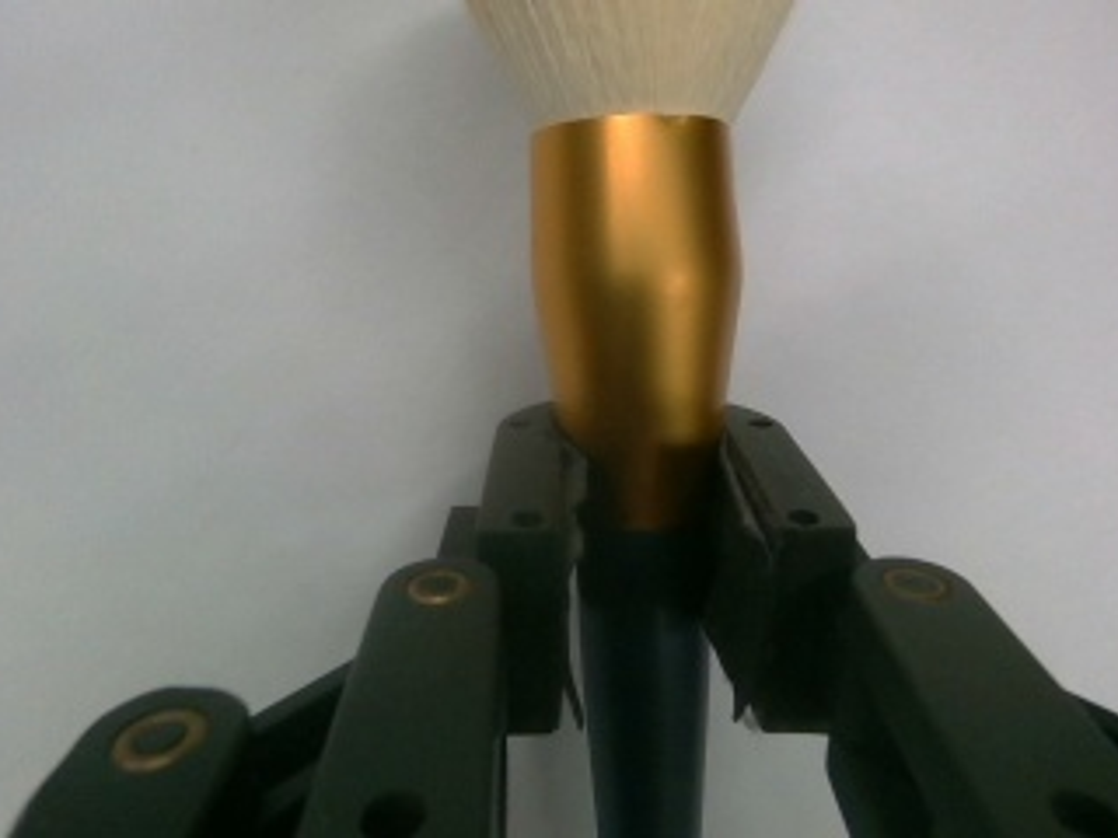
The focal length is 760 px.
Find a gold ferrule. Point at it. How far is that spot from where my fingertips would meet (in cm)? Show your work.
Where the fingertips would meet: pixel (628, 470), depth: about 11.4 cm
Gold ferrule: pixel (637, 263), depth: about 7.2 cm
Ahead = object depth - fingertip depth = 7.2 - 11.4 = -4.2 cm
Right of the fingertips: about -0.3 cm
Down from the fingertips: about -2.2 cm
Distance = sqrt(ahead^2 + right^2 + down^2) = sqrt((-4.2)^2 + (-0.3)^2 + (-2.2)^2) = 4.8 cm
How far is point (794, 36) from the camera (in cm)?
13.9
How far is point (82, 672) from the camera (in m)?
0.110
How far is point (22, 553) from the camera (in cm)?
10.9
